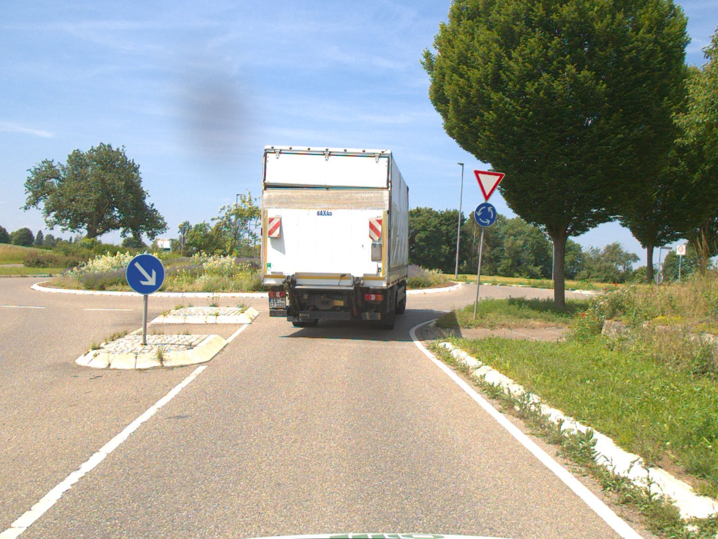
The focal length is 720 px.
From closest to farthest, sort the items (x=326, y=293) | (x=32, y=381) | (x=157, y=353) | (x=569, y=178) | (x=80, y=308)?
(x=32, y=381)
(x=157, y=353)
(x=326, y=293)
(x=569, y=178)
(x=80, y=308)

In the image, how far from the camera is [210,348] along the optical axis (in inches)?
458

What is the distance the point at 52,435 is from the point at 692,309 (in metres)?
8.62

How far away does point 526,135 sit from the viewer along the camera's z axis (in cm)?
1833

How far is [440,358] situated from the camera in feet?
38.2

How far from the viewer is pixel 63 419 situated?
6982 millimetres

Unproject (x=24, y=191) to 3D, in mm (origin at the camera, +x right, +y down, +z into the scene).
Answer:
(-34870, -7729, 75002)

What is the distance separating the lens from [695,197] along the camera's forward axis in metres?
26.4

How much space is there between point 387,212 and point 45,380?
707 centimetres

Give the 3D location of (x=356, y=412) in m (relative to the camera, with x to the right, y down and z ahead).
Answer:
(-0.02, 1.39, 7.40)

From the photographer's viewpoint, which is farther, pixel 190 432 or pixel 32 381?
pixel 32 381

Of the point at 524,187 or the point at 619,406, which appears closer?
the point at 619,406

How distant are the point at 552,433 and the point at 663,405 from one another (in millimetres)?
1211

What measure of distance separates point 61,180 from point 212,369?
237 ft

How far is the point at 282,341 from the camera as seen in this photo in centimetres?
1375

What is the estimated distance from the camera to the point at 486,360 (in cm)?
1027

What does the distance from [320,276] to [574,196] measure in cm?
859

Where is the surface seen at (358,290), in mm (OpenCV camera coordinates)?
(-5, 435, 16027)

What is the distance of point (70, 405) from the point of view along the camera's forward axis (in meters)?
7.67

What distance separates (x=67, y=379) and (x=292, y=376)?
288 centimetres

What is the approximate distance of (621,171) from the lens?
1876 cm

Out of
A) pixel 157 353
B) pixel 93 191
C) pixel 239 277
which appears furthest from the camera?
pixel 93 191

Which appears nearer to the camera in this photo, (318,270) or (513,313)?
(318,270)
